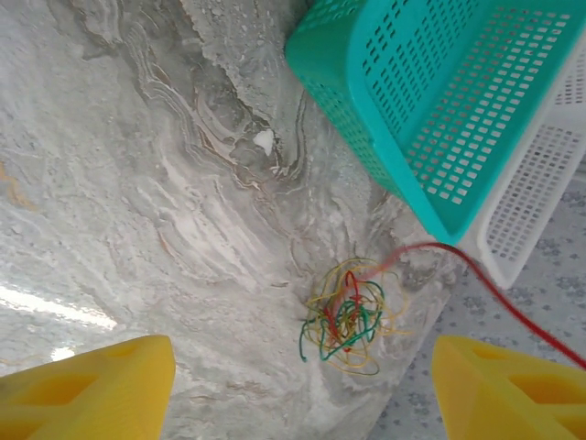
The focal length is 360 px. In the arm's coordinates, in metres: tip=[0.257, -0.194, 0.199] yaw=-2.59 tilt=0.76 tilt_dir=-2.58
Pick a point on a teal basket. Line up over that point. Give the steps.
Teal basket: at (432, 87)
Going straight down, the gripper lands at: (93, 184)
Offset right in the image ≈ 0.365 m
Offset up in the image ≈ 0.035 m
Image right, in the arm's axes = (cos(yaw), sin(yaw)) = (cos(-2.59), sin(-2.59)) = (-0.852, -0.524)
Image up, in the arm's axes = (-sin(yaw), cos(yaw)) = (0.524, -0.852)
Move = offset right × image right + offset up × image up = 0.365 × (-0.852, -0.524) + 0.035 × (0.524, -0.852) = (-0.293, -0.221) m
New position = tip + move = (0.257, -0.194) + (-0.293, -0.221) = (-0.036, -0.415) m
Length of the move = √((-0.293)² + (-0.221)²) = 0.367 m
Lined up to begin with (within 0.02 m)? 0.367 ≥ 0.02, so no
